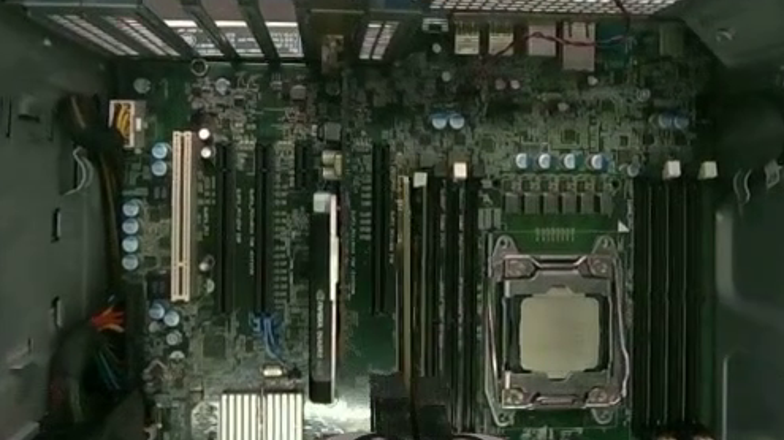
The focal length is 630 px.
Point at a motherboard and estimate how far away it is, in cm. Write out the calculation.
Position in the image: (468, 217)
Edge pixels: (121, 256), (711, 253)
Size in pixels = √((711 - 121)² + (256 - 253)²) = 590 px
True size ≈ 31.7 cm
Distance = focal length · true size / size in pixels = 630 · 31.7 / 590 = 33.8 cm
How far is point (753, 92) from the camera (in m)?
0.32
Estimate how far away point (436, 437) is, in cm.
12.3
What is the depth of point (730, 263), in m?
0.34
